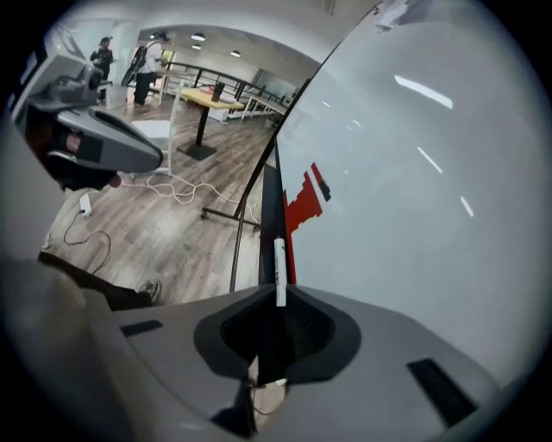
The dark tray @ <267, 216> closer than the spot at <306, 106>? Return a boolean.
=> true
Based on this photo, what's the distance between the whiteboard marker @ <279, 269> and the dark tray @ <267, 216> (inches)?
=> approximately 4 in
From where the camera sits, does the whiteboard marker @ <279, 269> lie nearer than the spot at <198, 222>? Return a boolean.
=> true
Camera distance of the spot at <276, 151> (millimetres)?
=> approximately 491 mm
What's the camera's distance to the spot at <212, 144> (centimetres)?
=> approximately 175 cm
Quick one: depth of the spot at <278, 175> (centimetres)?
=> approximately 37 cm
